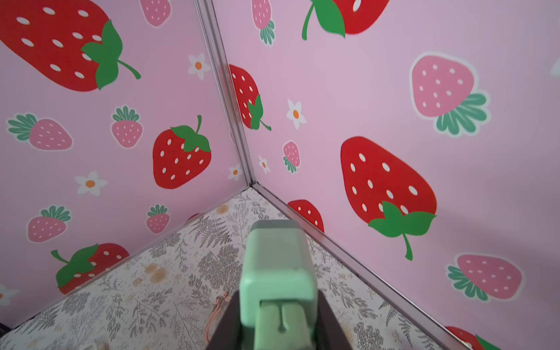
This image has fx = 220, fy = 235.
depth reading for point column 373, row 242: 459 mm
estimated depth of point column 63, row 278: 591 mm
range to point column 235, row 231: 635 mm
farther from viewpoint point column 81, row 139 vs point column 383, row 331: Point column 81, row 139
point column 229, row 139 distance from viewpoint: 750 mm
